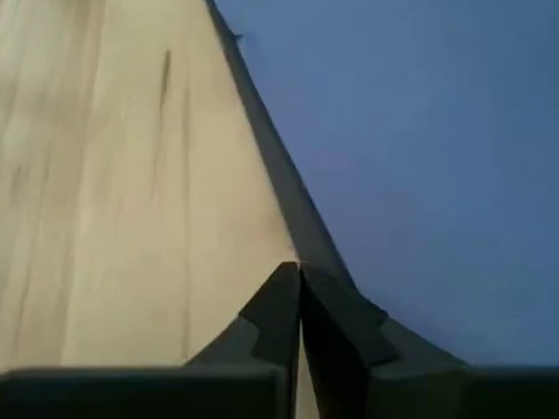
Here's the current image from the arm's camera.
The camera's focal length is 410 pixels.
Query: What distance is the point at (278, 306) from the camera at, in centimeters? A rough figure will do.
Result: The camera is 8 centimeters from the point at (278, 306).
Query: How far away does the point at (110, 379) sit from the point where this was shot, in centimeters? A rough figure will do.
Result: Somewhere near 3 centimeters.
Query: Let me know the depth of the point at (258, 312). Report lengths in centimeters. A rough figure will do.
Result: Roughly 7 centimeters from the viewpoint.
